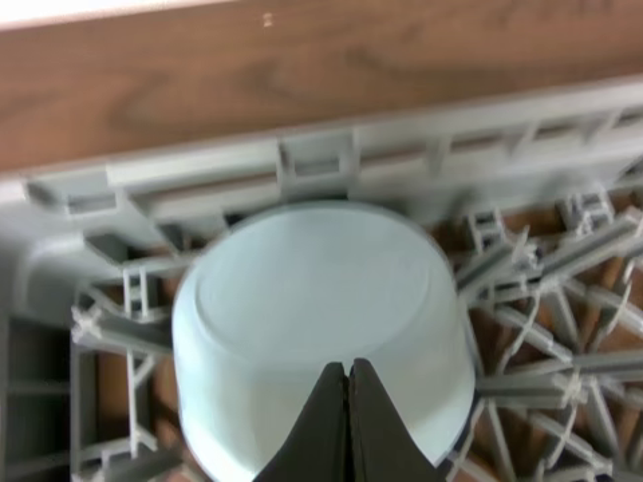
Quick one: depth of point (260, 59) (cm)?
30.8 centimetres
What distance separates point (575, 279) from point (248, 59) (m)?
0.256 metres
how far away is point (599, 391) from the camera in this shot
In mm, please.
214 millimetres
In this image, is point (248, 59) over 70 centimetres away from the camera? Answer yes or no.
no
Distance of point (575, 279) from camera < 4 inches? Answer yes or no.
no
